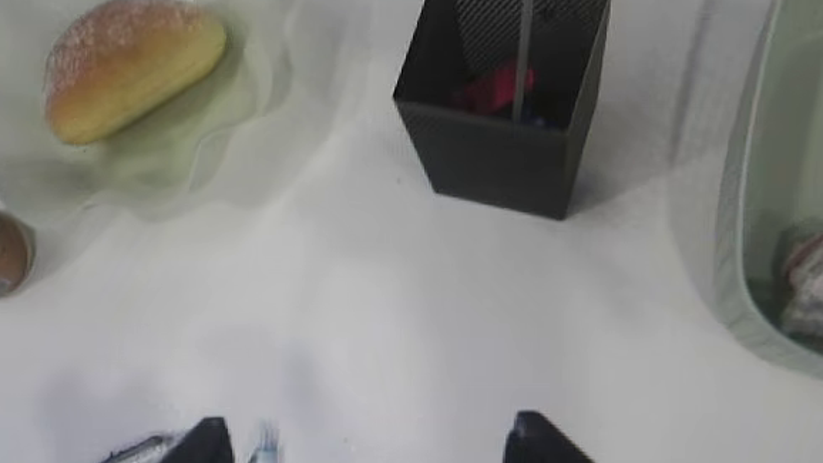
Horizontally, the bread is offset from the gripper to the left.
For alignment with the light-blue pen, the direction of travel is left.
To bring the jaws onto the bread vertically in the wrist view, the gripper should travel 3.4 cm up.
Seen from the hand camera, aiming at the light-blue pen calls for a shift down.
